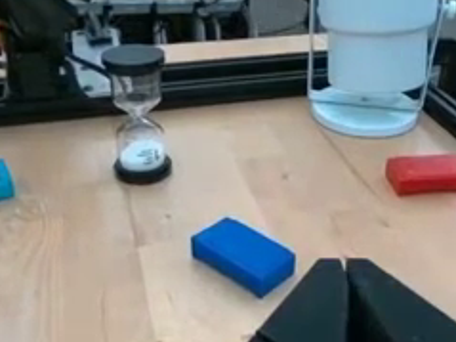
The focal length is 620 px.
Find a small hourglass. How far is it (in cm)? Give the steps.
Position in the image: (132, 62)
Edge pixels: (131, 47), (141, 184)
Span in pixels = sqrt((141 - 131)**2 + (184 - 47)**2) = 137 px
Real span ~ 10.6 cm
Depth = focal length * real span / span in pixels = 620 * 10.6 / 137 = 48.0 cm
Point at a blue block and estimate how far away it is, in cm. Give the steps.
Position in the image: (229, 247)
Edge pixels: (203, 229), (284, 280)
Span in pixels = sqrt((284 - 203)**2 + (280 - 229)**2) = 96 px
Real span ~ 6.5 cm
Depth = focal length * real span / span in pixels = 620 * 6.5 / 96 = 42.0 cm
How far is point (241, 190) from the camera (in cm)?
48.7
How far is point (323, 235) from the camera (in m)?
0.439
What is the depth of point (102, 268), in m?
0.400
